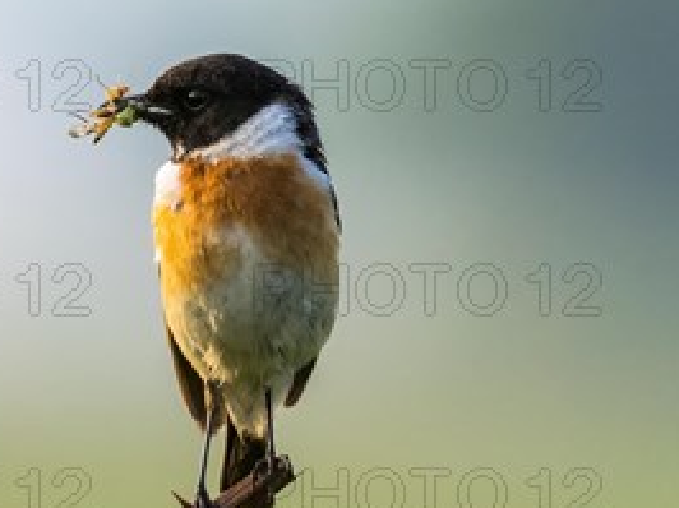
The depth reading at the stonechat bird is 0.754 m.
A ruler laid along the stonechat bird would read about 0.112 m.
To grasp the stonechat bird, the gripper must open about 0.048 m.
